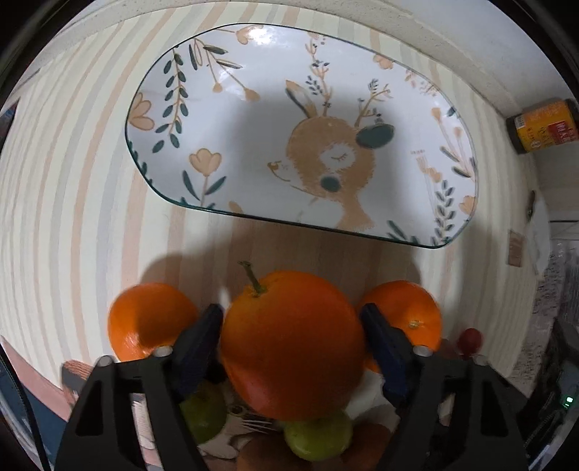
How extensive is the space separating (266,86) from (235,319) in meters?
0.153

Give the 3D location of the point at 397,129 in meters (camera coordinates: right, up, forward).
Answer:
(0.086, 0.094, 0.147)

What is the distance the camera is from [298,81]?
133mm

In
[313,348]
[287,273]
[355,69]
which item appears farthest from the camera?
[355,69]

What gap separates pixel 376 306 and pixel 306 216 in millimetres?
60

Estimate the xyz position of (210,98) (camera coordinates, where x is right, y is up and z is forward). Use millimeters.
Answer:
(-57, 104, 124)

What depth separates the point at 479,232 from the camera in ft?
0.584

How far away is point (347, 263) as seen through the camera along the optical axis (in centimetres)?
15.2

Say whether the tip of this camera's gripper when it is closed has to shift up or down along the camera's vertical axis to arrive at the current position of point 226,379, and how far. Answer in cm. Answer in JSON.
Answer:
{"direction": "down", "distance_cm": 6.6}

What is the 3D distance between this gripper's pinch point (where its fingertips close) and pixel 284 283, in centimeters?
3.7

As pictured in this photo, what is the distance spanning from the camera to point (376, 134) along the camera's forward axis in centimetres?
14.4

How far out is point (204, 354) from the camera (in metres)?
0.082

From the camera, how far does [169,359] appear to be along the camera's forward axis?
0.217 ft

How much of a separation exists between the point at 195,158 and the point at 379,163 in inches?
4.98

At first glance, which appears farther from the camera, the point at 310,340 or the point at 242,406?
the point at 242,406

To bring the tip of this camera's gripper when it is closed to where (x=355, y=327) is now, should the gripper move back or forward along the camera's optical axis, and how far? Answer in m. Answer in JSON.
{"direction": "back", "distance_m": 0.034}

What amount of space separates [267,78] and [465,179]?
18.4 cm

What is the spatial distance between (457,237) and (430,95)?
0.137 m

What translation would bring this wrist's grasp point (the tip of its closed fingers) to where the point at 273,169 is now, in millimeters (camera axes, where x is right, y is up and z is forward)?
(-11, 83, 3)

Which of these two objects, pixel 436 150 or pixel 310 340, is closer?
pixel 310 340

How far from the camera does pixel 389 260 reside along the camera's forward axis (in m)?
0.158

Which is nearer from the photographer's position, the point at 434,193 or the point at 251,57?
the point at 251,57

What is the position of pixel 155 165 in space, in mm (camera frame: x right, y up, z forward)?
(-80, 48, 107)

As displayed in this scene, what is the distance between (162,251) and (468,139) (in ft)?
0.889

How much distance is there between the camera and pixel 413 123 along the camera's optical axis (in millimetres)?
148

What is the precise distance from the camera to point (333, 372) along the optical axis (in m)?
0.085

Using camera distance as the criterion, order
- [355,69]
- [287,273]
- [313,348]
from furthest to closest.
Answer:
1. [355,69]
2. [287,273]
3. [313,348]
